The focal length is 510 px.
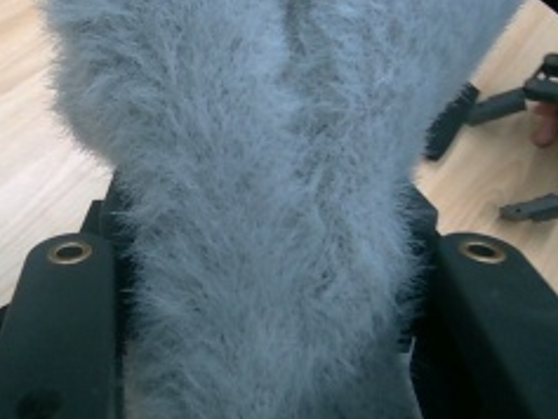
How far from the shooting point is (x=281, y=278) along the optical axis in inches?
2.94

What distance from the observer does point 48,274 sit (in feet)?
0.222

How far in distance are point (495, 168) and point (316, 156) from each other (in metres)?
0.379

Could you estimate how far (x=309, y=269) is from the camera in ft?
0.246

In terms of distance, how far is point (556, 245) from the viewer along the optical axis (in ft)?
1.336

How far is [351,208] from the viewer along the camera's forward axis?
7.7 centimetres

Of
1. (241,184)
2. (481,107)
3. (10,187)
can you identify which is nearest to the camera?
(241,184)

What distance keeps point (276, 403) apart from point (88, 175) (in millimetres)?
272

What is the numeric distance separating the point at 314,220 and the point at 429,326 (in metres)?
0.024

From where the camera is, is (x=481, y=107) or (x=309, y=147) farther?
(x=481, y=107)

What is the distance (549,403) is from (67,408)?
47 millimetres

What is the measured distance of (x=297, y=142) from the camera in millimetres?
76

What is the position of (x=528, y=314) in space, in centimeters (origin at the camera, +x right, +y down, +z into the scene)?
(3.0, 1.3, 6.8)

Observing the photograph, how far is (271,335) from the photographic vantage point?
7.4 centimetres

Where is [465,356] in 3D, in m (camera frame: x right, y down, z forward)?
(0.023, 0.018, 0.069)

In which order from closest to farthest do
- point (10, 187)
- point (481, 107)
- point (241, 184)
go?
point (241, 184) < point (10, 187) < point (481, 107)

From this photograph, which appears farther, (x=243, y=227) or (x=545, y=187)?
(x=545, y=187)

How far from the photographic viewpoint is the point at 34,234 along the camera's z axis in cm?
29.1

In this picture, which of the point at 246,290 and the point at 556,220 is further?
the point at 556,220

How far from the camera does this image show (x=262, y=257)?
0.074 metres

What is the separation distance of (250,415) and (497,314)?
0.035 m

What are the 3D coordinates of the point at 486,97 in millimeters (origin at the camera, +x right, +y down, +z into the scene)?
(170, -93, 443)
